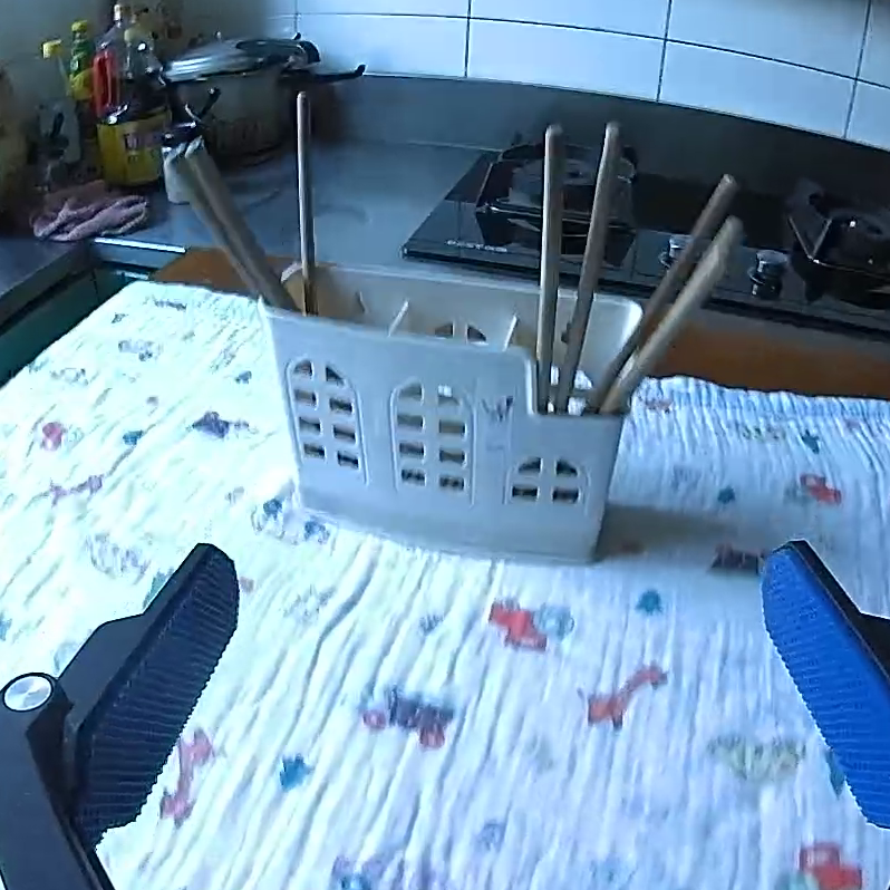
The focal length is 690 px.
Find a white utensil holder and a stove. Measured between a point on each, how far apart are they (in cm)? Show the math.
White utensil holder: at (419, 436), depth ≈ 35.4 cm
Stove: at (822, 260), depth ≈ 81.7 cm
Gap in the image plane ≈ 49.5 cm
Depth gap = 81.7 - 35.4 = 46.3 cm
Total distance = √(gap in the image plane² + depth gap²) = √(49.5² + 46.3²) = 67.8 cm
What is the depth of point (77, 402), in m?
0.487
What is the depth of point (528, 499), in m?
0.368
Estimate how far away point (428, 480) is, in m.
0.370
